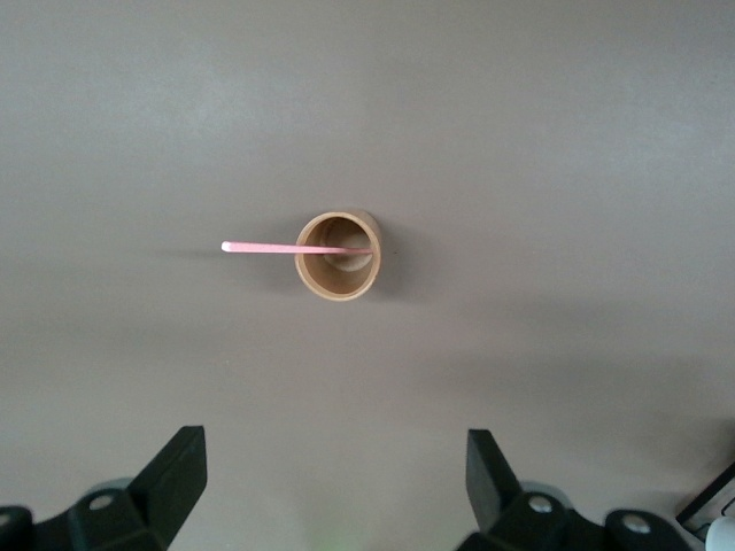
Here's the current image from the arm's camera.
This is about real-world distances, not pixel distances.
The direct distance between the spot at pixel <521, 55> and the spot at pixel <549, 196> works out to sixteen centimetres.
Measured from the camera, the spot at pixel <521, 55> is forty-eight centimetres away.
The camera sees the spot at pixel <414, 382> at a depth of fifty-seven centimetres.
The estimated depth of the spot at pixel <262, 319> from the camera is fifty-six centimetres.
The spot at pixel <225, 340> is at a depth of fifty-seven centimetres.
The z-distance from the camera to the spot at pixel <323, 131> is fifty-one centimetres.
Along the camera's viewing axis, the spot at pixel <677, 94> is forty-nine centimetres out.
